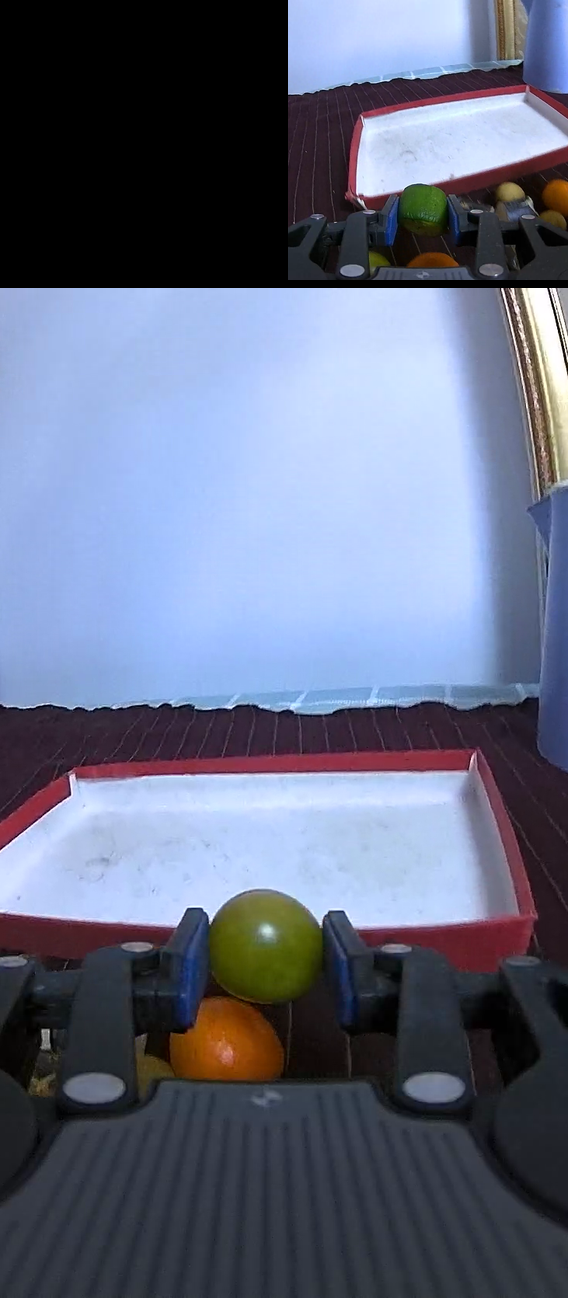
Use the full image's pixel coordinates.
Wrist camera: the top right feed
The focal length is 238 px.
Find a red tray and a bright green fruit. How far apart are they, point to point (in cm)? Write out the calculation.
Red tray: at (488, 182), depth ~ 24.9 cm
Bright green fruit: at (423, 209), depth ~ 13.1 cm
Difference across the image ~ 7.1 cm
Depth difference = 24.9 - 13.1 = 11.8 cm
Total distance = sqrt(difference across the image**2 + depth difference**2) = sqrt(7.1**2 + 11.8**2) = 13.8 cm
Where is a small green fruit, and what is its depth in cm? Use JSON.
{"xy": [377, 259], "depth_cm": 17.1}
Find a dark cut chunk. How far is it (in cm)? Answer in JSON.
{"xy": [516, 208], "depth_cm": 19.2}
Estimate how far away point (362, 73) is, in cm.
93.6
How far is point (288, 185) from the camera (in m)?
0.29
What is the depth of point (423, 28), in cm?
84.7
